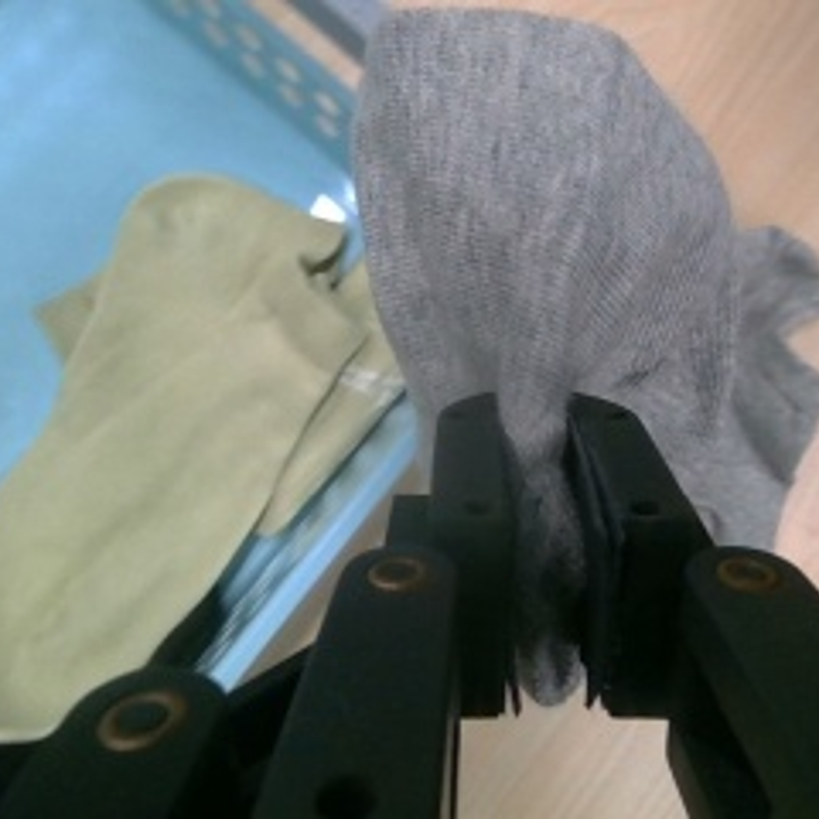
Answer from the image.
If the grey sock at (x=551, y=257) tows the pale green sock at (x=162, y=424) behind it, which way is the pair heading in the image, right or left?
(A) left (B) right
B
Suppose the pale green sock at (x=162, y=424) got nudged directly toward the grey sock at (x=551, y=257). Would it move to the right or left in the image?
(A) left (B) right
B
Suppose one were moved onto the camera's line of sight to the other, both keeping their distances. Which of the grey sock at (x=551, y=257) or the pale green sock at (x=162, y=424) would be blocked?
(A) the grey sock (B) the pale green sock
B
